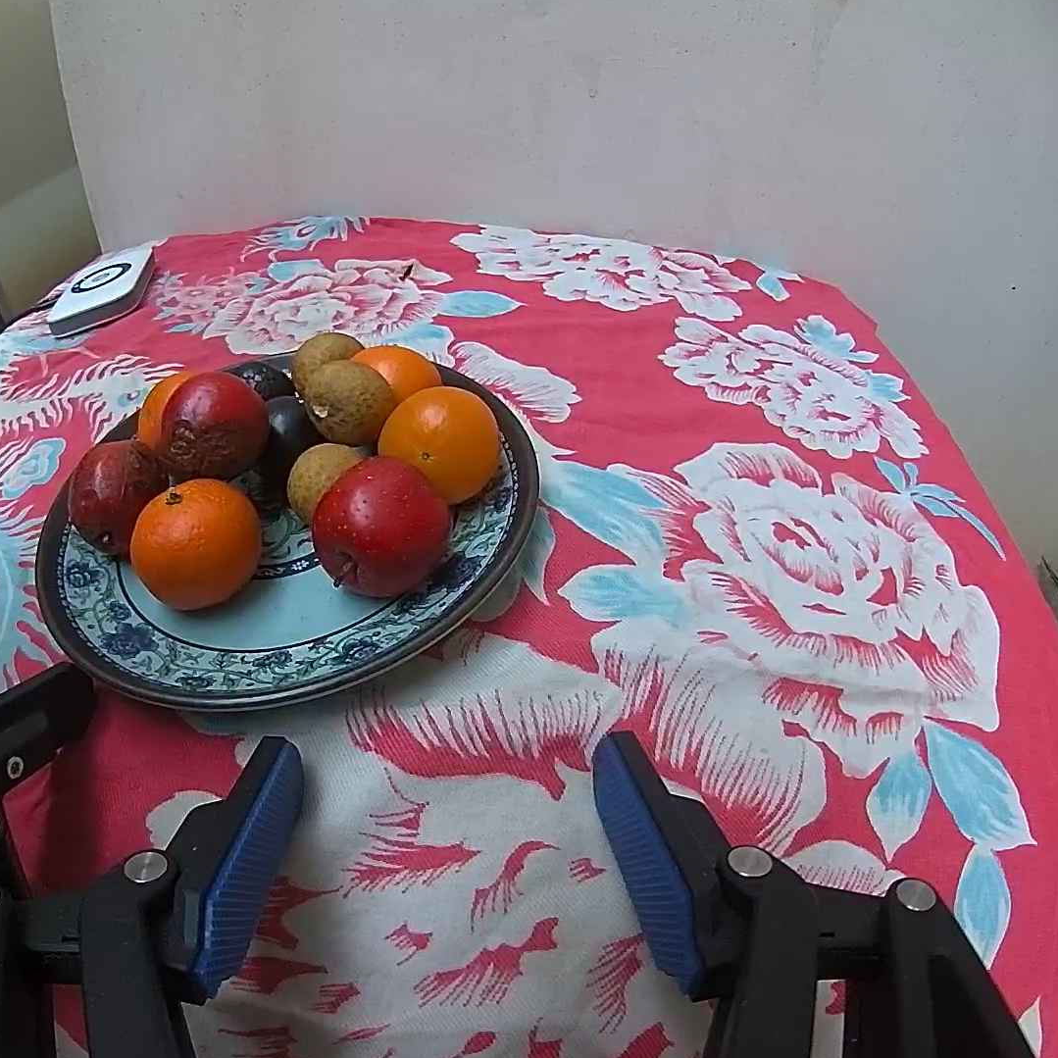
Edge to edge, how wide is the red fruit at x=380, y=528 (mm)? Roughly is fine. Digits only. 31
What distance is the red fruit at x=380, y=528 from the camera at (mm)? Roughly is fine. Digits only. 130
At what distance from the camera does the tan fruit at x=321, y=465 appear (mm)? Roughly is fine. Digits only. 152
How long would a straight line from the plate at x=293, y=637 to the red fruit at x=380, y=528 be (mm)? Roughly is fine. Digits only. 35
